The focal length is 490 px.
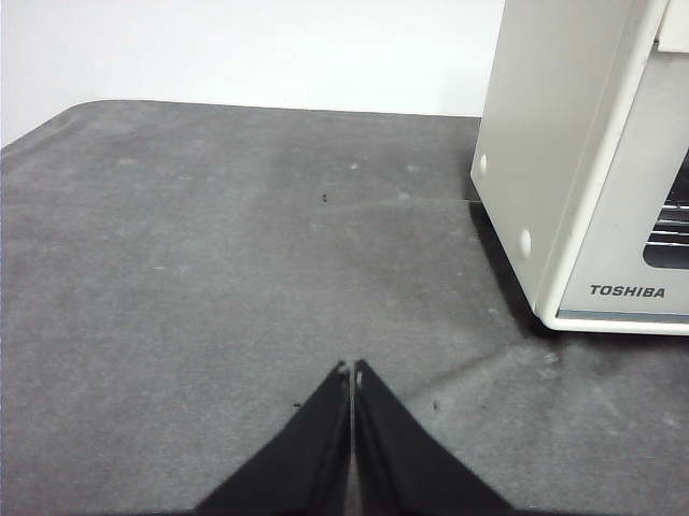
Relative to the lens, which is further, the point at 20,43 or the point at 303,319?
the point at 20,43

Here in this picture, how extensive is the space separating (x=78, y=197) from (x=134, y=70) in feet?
0.98

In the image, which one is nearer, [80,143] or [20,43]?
[80,143]

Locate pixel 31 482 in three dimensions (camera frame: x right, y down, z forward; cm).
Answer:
(-14.0, 9.8, 21.4)

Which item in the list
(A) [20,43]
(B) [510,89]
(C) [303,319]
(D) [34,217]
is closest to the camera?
(C) [303,319]

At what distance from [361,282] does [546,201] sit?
0.446 feet

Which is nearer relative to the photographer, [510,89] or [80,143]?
[510,89]

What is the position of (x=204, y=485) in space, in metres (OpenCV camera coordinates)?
(-0.065, 0.100, 0.217)

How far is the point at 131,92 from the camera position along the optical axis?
67.0cm

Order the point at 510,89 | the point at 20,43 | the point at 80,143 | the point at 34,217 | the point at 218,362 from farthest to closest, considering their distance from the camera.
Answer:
the point at 20,43 → the point at 80,143 → the point at 34,217 → the point at 510,89 → the point at 218,362

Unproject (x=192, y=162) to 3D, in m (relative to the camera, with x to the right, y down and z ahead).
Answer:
(-0.166, -0.099, 0.508)

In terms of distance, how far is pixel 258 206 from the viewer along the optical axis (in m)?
0.43

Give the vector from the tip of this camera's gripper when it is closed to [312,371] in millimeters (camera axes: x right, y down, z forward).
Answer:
(-23, 34, 151)

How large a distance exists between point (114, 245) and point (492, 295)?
0.924 ft

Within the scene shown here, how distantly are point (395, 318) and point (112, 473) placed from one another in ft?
0.57

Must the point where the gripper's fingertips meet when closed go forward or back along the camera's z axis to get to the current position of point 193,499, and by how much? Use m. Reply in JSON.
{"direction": "forward", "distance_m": 0.088}

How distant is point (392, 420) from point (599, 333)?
27.0 centimetres

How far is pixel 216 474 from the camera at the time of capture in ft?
0.73

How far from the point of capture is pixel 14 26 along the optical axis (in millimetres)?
621

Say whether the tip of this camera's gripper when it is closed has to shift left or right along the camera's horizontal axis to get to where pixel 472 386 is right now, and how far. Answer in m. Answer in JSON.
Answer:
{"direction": "right", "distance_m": 0.065}

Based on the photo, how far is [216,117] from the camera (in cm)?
63.2

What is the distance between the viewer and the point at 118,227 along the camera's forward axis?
39.3cm

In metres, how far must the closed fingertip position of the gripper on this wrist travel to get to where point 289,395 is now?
0.15

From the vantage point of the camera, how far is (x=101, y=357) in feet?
0.91

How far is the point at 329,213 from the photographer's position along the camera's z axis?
431mm

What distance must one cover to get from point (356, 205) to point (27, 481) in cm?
31.1

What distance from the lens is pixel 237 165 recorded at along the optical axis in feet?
1.67
